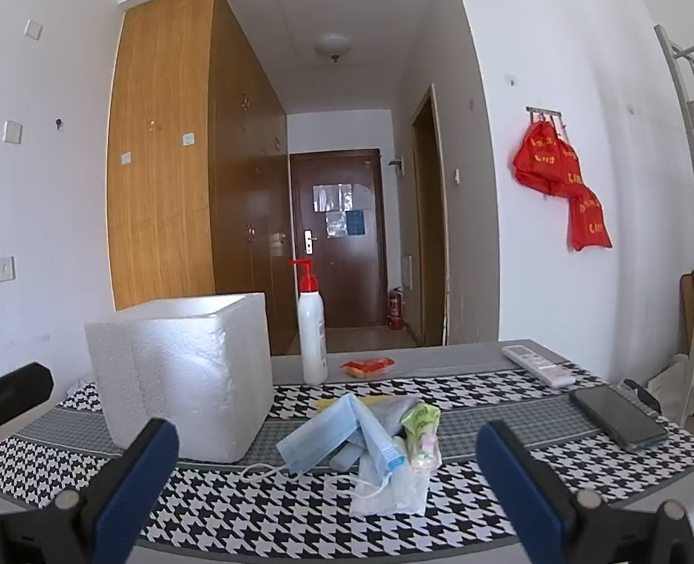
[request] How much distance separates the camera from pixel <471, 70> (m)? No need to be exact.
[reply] 1.5
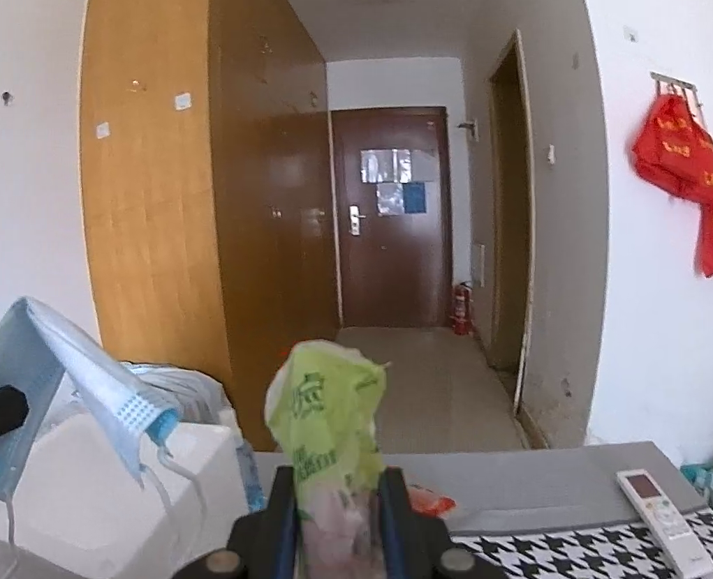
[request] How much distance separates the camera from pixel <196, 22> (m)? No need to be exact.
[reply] 1.3
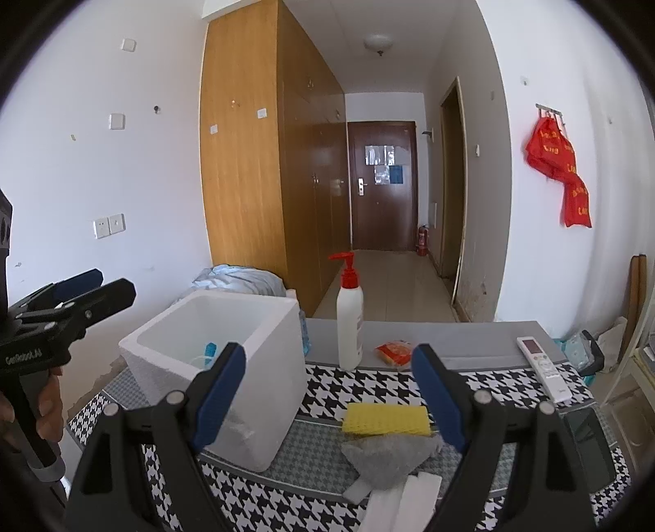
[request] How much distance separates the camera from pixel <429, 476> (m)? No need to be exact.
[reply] 0.2
